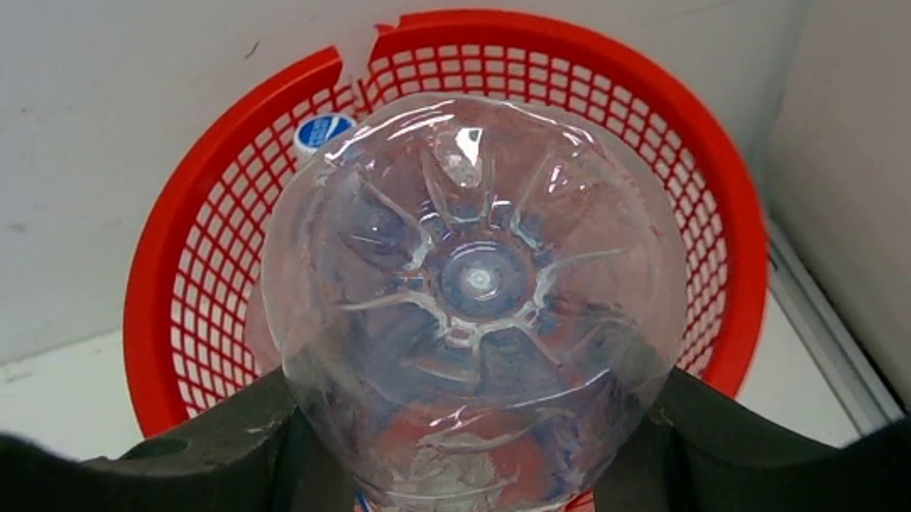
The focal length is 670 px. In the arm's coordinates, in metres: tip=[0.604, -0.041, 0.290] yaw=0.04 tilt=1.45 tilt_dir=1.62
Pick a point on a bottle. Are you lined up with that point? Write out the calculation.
Bottle: at (472, 272)
Going straight down, the gripper lands at: (474, 323)
Error right in the picture ≈ 0.004 m
Error up in the picture ≈ -0.014 m (measured parallel to the ground, though from here the point appears above the landing spot)
Picture right, in the arm's axes = (cos(yaw), sin(yaw)) = (cos(0.04), sin(0.04)) = (0.999, 0.040)
Picture up, in the arm's axes = (-sin(yaw), cos(yaw)) = (-0.040, 0.999)
Move = error right × picture right + error up × picture up = 0.004 × (0.999, 0.040) + (-0.014) × (-0.040, 0.999) = (0.005, -0.014) m
Target = tip + move = (0.604, -0.041) + (0.005, -0.014) = (0.609, -0.055) m
Length of the move = √(0.005² + (-0.014)²) = 0.015 m
Lined up (within 0.02 m)? 0.015 < 0.02, so yes
